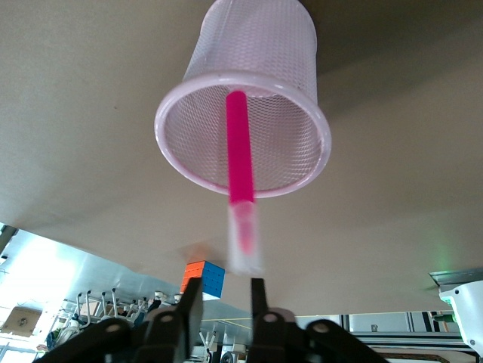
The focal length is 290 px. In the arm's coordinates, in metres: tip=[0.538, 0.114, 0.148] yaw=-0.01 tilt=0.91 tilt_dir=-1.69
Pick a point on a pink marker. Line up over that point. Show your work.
Pink marker: pixel (239, 151)
Spot straight below the gripper: (254, 104)
Error right in the image: about 0.002 m
Error up in the image: about 0.060 m, after correcting for the viewing angle (in raw pixels, the point is below the landing spot)
Image right, in the arm's axes = (cos(yaw), sin(yaw)) = (cos(-0.01), sin(-0.01)) = (1.000, -0.010)
Image up, in the arm's axes = (-sin(yaw), cos(yaw)) = (0.010, 1.000)
Move = error right * image right + error up * image up = 0.002 * (1.000, -0.010) + 0.060 * (0.010, 1.000) = (0.003, 0.060) m
New position = tip + move = (0.538, 0.114) + (0.003, 0.060) = (0.541, 0.174) m
Length of the move = sqrt(0.003^2 + 0.060^2) = 0.060 m
Lined up before the move (within 0.02 m)? 0.060 >= 0.02, so no
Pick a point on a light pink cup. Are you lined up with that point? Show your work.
Light pink cup: pixel (249, 68)
Spot straight below the gripper: (254, 104)
Error right in the image: about 0.004 m
Error up in the image: about 0.090 m
Image right, in the arm's axes = (cos(yaw), sin(yaw)) = (cos(-0.01), sin(-0.01)) = (1.000, -0.010)
Image up, in the arm's axes = (-sin(yaw), cos(yaw)) = (0.010, 1.000)
Move = error right * image right + error up * image up = 0.004 * (1.000, -0.010) + 0.090 * (0.010, 1.000) = (0.005, 0.090) m
New position = tip + move = (0.538, 0.114) + (0.005, 0.090) = (0.543, 0.204) m
Length of the move = sqrt(0.005^2 + 0.090^2) = 0.090 m
Lined up (within 0.02 m)? 0.090 >= 0.02, so no
